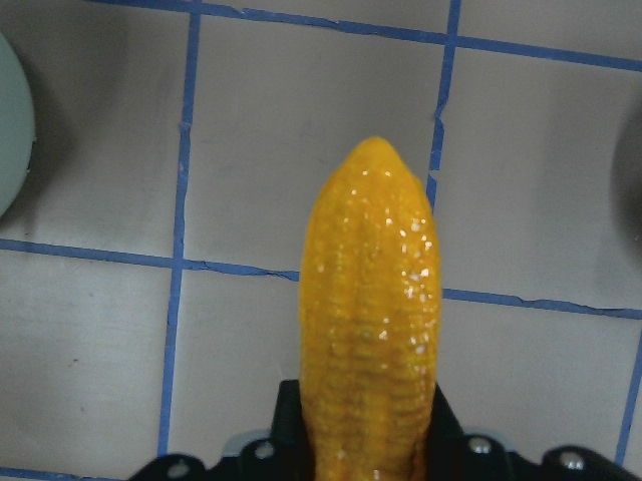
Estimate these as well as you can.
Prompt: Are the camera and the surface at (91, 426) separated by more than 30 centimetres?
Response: Yep.

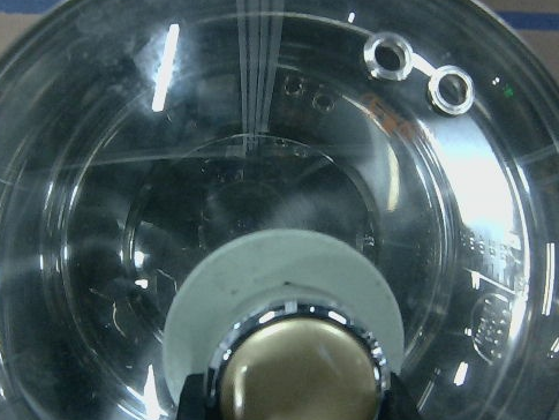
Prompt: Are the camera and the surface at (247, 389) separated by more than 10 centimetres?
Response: Yep.

